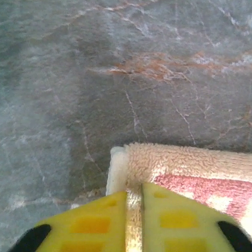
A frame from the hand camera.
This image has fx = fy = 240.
**How much more must the gripper move forward for its fingers to be level with the folded towel @ (223, 174)?**
8 mm.

**Quick one: in the hand's frame, is the folded towel @ (223, 174) up or down from the tool line, and how far?**
4 mm up.

**How far must the arm move sideways so the gripper is aligned with the folded towel @ (223, 174)?**
38 mm right.

